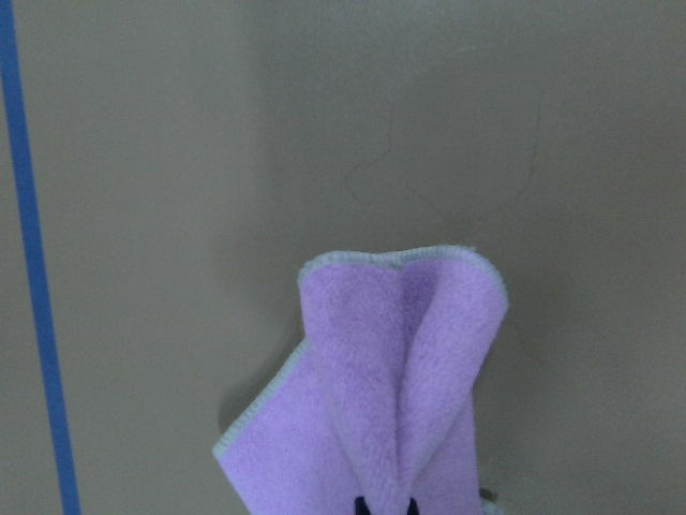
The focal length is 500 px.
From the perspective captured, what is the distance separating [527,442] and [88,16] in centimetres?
27.4

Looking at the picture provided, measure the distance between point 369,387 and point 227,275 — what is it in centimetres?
9.9

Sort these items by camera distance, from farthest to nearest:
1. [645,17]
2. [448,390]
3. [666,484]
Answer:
1. [666,484]
2. [645,17]
3. [448,390]

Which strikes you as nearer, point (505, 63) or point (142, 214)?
point (505, 63)

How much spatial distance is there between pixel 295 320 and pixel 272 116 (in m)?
0.092

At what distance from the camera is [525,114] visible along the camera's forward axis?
203 mm

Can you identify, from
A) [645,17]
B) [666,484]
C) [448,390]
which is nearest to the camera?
[448,390]

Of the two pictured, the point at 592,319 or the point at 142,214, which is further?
the point at 142,214

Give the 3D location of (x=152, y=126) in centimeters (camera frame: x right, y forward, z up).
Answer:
(-8.7, 22.4, 5.9)

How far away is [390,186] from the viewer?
0.214m

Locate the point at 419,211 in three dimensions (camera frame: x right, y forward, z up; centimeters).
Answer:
(3.3, 21.4, 1.9)

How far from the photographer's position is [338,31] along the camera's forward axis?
208 mm

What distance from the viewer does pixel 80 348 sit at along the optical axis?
24.5 centimetres

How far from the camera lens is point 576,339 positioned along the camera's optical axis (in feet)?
0.698

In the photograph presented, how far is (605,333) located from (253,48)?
0.193 metres

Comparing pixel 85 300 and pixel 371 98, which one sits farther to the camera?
pixel 85 300

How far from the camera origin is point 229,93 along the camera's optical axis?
0.713 feet

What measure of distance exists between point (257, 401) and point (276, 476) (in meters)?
0.031

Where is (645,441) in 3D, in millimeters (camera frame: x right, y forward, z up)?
(131, 215, -81)

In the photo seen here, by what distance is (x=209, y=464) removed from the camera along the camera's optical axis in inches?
9.66

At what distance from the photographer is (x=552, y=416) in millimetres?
219

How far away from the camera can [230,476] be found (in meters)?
0.210

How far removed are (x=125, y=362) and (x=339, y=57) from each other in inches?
6.89
